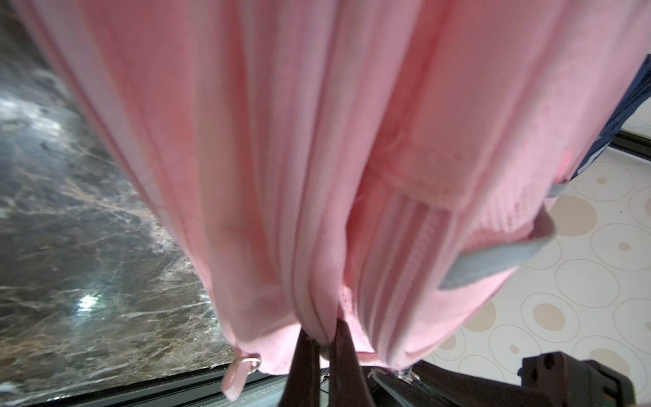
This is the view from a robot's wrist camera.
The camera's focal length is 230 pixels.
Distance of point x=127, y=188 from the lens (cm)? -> 8.9cm
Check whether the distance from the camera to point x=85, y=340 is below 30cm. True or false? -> true
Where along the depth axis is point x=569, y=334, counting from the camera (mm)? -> 531mm
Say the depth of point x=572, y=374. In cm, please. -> 10.3cm
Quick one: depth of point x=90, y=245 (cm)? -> 9.4cm
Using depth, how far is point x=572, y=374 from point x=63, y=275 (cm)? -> 22.6cm
